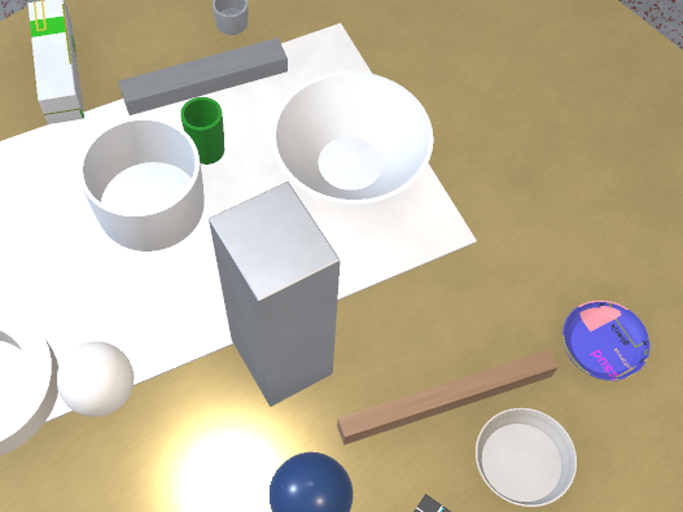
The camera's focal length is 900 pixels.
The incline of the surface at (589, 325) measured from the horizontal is 0 degrees.
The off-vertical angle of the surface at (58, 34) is 90 degrees.
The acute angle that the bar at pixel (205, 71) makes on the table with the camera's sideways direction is 21 degrees.
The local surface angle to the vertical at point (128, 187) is 90 degrees.
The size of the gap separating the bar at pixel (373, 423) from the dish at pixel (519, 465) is 1.8 cm.
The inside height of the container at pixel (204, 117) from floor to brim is 4.7 cm.
